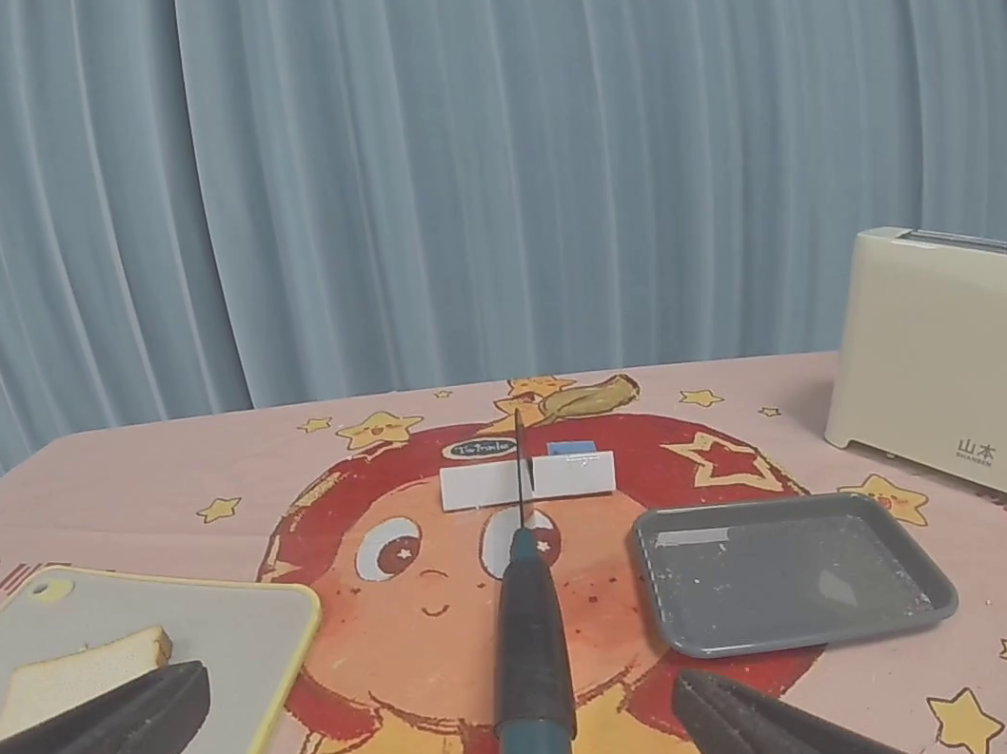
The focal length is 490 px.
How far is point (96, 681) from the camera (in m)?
0.210
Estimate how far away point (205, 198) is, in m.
0.897
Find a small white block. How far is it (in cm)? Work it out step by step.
Location: (471, 483)
Edge pixels: (440, 489), (516, 480)
Apparent size = √((516 - 440)² + (489 - 480)²) = 77 px
Physical size ≈ 5.0 cm
Distance from the camera = focal length · physical size / apparent size = 490 · 5.0 / 77 = 31.8 cm
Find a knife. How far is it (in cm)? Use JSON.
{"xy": [532, 671], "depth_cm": 13.9}
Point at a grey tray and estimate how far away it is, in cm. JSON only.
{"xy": [788, 574], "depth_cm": 21.5}
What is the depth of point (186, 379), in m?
1.113
